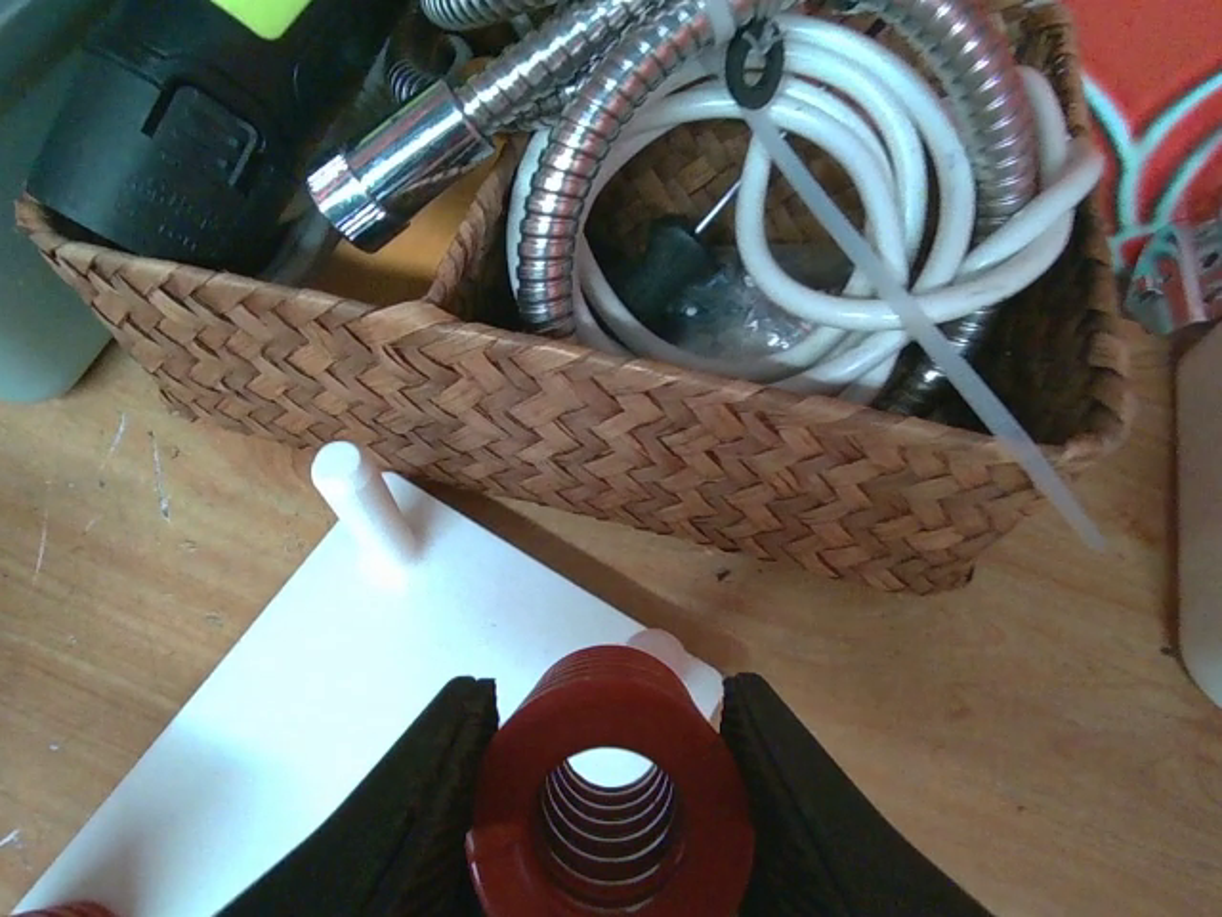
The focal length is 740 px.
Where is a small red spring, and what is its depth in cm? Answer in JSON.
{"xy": [562, 845], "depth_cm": 8.5}
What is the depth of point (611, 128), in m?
0.16
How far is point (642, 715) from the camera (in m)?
0.08
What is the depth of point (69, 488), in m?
0.23
